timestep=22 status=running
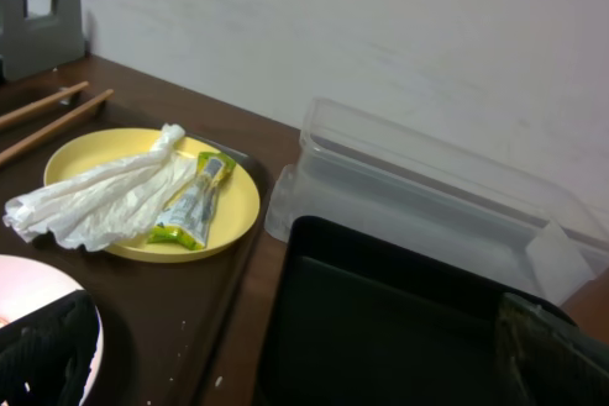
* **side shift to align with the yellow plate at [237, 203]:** 5 cm to the left
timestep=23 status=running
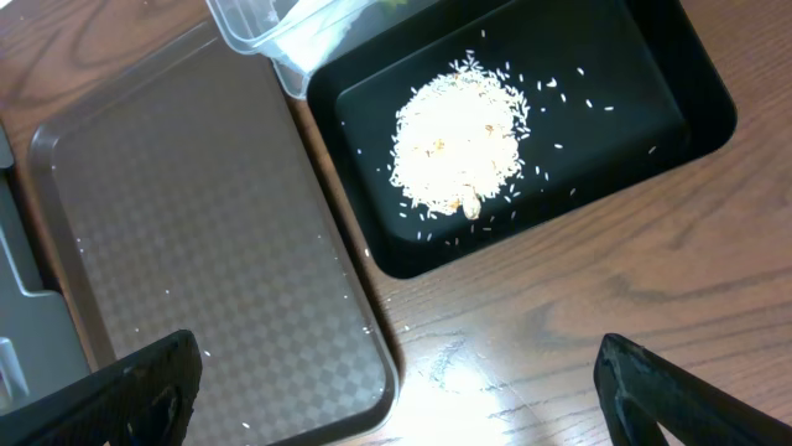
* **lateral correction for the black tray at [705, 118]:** right
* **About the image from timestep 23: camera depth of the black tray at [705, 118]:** 29 cm
